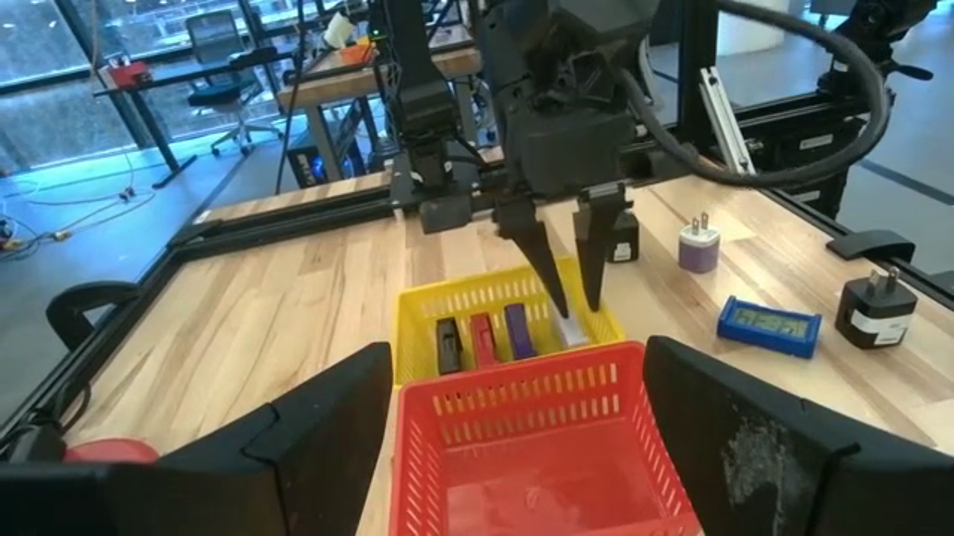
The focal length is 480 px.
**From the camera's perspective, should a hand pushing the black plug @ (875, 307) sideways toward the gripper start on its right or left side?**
right

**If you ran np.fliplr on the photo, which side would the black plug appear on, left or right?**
left

